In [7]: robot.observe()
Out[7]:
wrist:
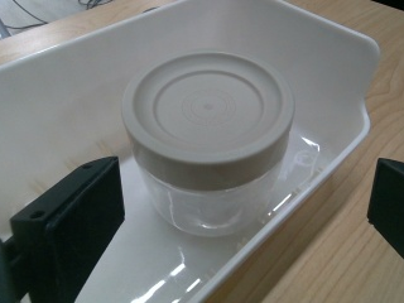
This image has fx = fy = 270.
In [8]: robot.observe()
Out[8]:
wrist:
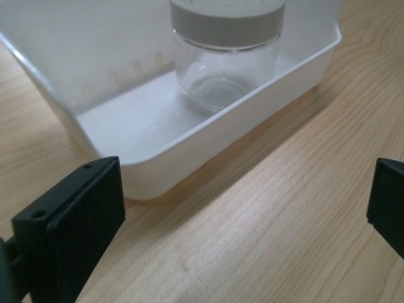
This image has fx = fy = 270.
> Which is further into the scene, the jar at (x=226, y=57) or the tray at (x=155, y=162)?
the jar
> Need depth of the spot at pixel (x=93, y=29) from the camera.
8.8 inches
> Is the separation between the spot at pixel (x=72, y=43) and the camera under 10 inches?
yes
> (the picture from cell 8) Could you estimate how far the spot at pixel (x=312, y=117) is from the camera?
9.1 inches
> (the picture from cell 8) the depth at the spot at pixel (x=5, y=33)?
7.3 inches
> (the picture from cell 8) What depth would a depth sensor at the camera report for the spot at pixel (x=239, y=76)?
7.5 inches
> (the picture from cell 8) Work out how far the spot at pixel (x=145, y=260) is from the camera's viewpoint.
6.2 inches
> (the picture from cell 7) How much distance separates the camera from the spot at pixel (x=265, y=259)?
6.5 inches
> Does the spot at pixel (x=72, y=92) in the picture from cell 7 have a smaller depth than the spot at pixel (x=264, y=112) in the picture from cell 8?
yes
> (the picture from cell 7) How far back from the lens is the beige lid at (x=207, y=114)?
5.0 inches
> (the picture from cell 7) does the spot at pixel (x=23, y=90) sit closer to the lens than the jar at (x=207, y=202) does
no
